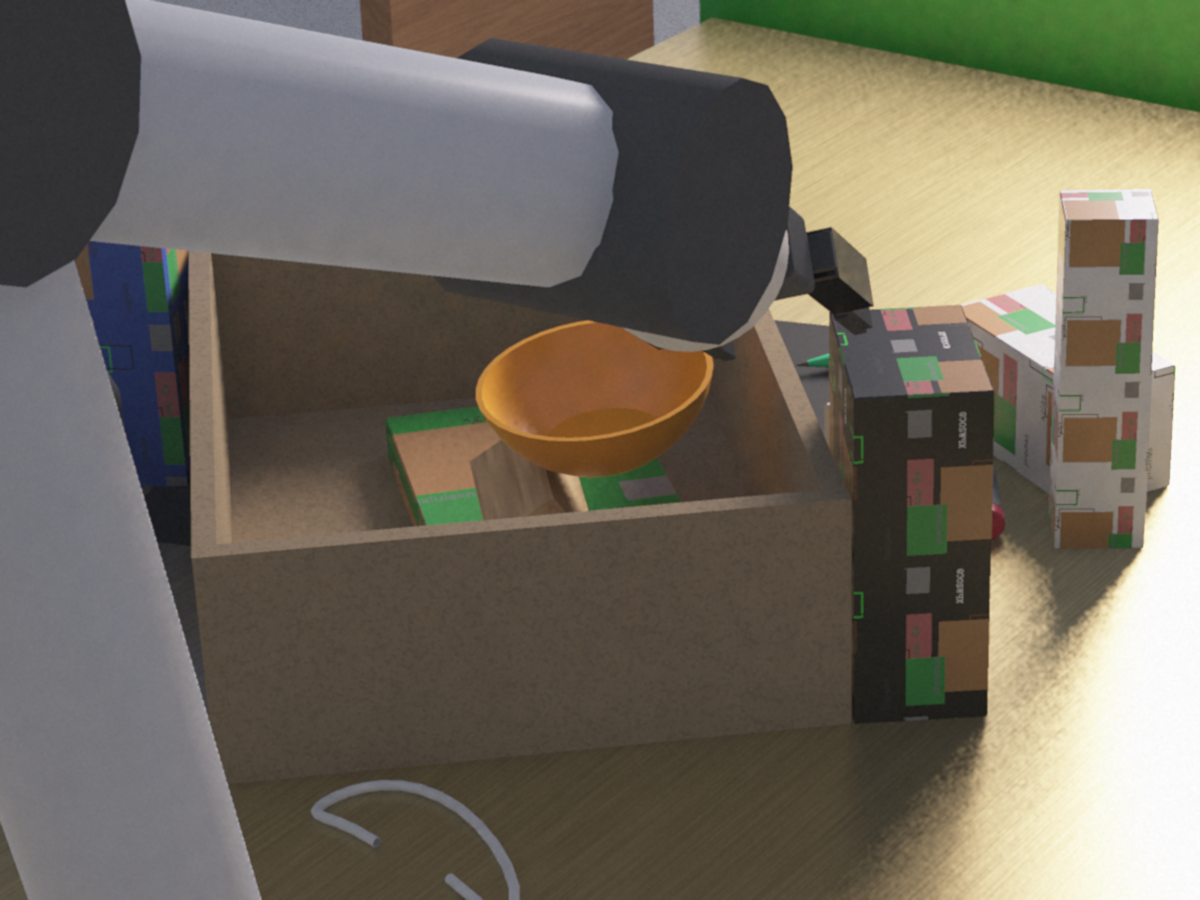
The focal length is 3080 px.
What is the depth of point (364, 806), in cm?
141.2
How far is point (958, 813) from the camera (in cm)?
138.8
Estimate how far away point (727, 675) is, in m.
1.440
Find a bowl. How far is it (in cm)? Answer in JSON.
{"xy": [592, 398], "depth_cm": 158.1}
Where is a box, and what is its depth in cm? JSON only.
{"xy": [1102, 367], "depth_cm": 156.0}
